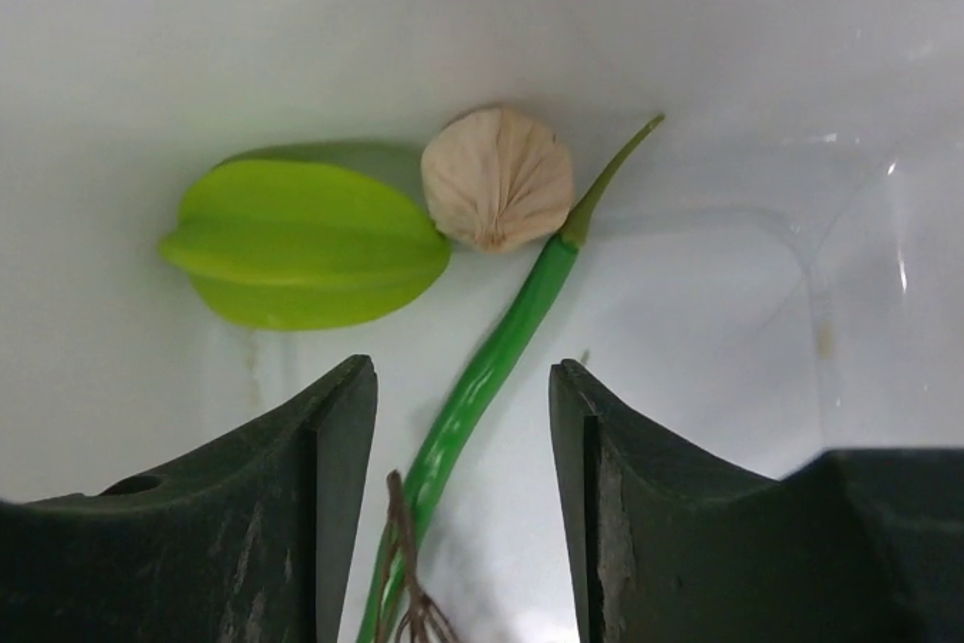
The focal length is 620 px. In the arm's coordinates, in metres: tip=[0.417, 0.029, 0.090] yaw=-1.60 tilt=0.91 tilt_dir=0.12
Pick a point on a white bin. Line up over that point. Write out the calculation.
White bin: pixel (819, 299)
Going straight down, the gripper lands at: (504, 355)
Error right in the picture ≈ 0.105 m
Error up in the picture ≈ 0.019 m
Picture right, in the arm's axes = (cos(yaw), sin(yaw)) = (cos(-1.60), sin(-1.60)) = (-0.029, -1.000)
Picture up, in the arm's axes = (-sin(yaw), cos(yaw)) = (1.000, -0.029)
Move = error right × picture right + error up × picture up = 0.105 × (-0.029, -1.000) + 0.019 × (1.000, -0.029) = (0.016, -0.106) m
Goal = tip + move = (0.417, 0.029) + (0.016, -0.106) = (0.433, -0.077) m
Distance to move = √(0.016² + (-0.106)²) = 0.107 m
Lined up to begin with (within 0.02 m)? 0.107 ≥ 0.02, so no
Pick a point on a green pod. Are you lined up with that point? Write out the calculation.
Green pod: pixel (306, 249)
Going straight down, the gripper lands at: (504, 355)
Error right in the picture ≈ -0.055 m
Error up in the picture ≈ 0.033 m
Picture right, in the arm's axes = (cos(yaw), sin(yaw)) = (cos(-1.60), sin(-1.60)) = (-0.029, -1.000)
Picture up, in the arm's axes = (-sin(yaw), cos(yaw)) = (1.000, -0.029)
Move = error right × picture right + error up × picture up = -0.055 × (-0.029, -1.000) + 0.033 × (1.000, -0.029) = (0.035, 0.054) m
Goal = tip + move = (0.417, 0.029) + (0.035, 0.054) = (0.452, 0.083) m
Distance to move = √(0.035² + 0.054²) = 0.064 m
Lined up (within 0.02 m)? 0.064 ≥ 0.02, so no
